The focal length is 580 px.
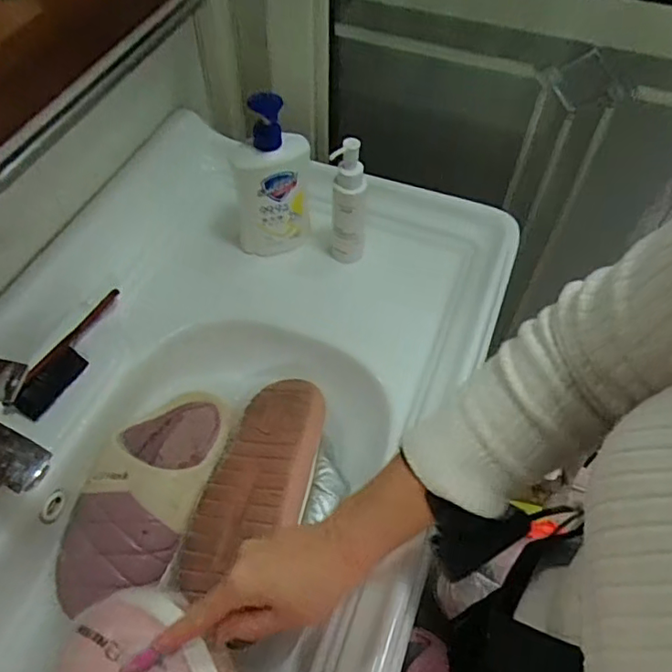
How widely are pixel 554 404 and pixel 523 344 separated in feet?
0.135

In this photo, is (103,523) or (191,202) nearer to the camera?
(103,523)

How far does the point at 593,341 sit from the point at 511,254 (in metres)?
0.415

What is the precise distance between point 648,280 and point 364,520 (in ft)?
0.753

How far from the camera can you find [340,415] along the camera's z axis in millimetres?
672

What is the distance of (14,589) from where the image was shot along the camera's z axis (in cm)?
54.6

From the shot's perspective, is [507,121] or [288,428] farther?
[507,121]

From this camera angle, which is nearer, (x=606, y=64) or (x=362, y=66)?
(x=606, y=64)

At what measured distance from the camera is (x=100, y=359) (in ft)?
2.022

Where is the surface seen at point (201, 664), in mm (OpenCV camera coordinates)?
(-101, 246, 432)

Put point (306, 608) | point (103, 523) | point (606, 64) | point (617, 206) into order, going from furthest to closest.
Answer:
point (617, 206) > point (606, 64) > point (103, 523) > point (306, 608)

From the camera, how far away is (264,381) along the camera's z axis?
2.264 ft

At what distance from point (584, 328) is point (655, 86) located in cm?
46.6

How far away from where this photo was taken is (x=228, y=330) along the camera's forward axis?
2.200 feet

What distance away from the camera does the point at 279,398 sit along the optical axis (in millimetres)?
644

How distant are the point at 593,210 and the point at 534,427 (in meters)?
0.509

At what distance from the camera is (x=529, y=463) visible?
35.9 cm

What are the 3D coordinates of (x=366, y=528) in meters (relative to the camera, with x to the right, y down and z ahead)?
(0.021, 0.129, 0.388)

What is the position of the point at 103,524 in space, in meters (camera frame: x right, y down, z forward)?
(-0.223, 0.181, 0.552)

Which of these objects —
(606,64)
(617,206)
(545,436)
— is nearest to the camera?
(545,436)

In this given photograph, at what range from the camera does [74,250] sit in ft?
2.216

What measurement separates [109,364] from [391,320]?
1.187ft

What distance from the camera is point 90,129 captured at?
27.33 inches
